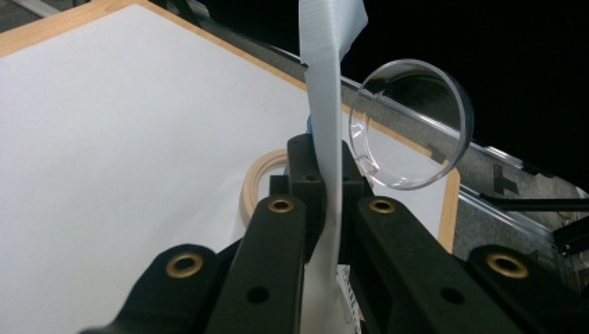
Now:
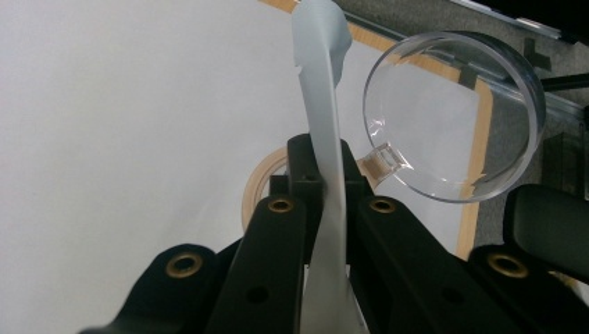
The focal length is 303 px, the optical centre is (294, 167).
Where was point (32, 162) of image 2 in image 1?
[56, 152]
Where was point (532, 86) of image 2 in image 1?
[461, 90]
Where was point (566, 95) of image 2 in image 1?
[535, 217]
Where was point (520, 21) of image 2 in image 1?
[489, 151]
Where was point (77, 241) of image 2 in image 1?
[72, 223]
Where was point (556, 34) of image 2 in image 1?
[519, 165]
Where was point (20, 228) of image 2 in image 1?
[24, 203]
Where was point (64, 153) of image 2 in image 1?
[86, 150]
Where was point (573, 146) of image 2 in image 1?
[548, 267]
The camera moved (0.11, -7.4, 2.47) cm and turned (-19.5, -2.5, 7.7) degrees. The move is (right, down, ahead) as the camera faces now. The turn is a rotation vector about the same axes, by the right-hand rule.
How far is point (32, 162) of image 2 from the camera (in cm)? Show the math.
In image 1: (56, 152)
Lens distortion: small
Corrected for the turn = (56, 152) rotated by (19.5, 2.5, -7.7) degrees = (57, 79)
Disparity in y = 79 − 162 = -83 px
Pixels from centre = 79 − 167 = -88 px
Depth = (focal length × move down − pixels from centre × move ahead) / disparity = (303 × (-7.4) − (-88) × 2.47) / (-83) = (-2242.2 − (-217.36)) / (-83) = -2024.84 / (-83) = 24.4 cm
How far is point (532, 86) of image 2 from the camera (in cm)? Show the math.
In image 1: (461, 90)
Lens distortion: small
Corrected for the turn = (461, 90) rotated by (19.5, 2.5, -7.7) degrees = (490, -69)
Disparity in y = -69 − 86 = -155 px
Pixels from centre = -69 − 167 = -236 px
Depth = (focal length × move down − pixels from centre × move ahead) / disparity = (303 × (-7.4) − (-236) × 2.47) / (-155) = (-2242.2 − (-582.92)) / (-155) = -1659.28 / (-155) = 10.7 cm
